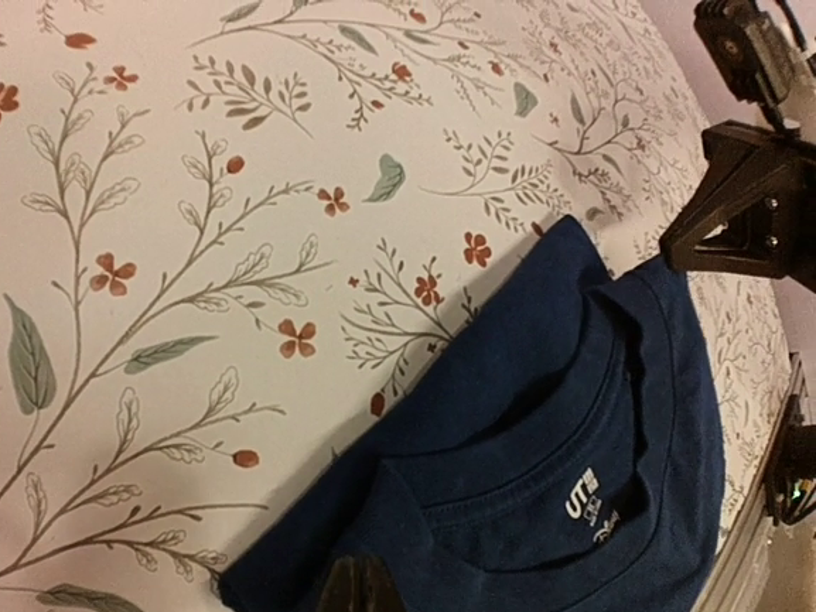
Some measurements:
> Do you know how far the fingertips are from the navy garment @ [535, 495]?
About 9.1 centimetres straight-line.
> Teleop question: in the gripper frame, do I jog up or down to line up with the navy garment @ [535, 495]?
Shift down.
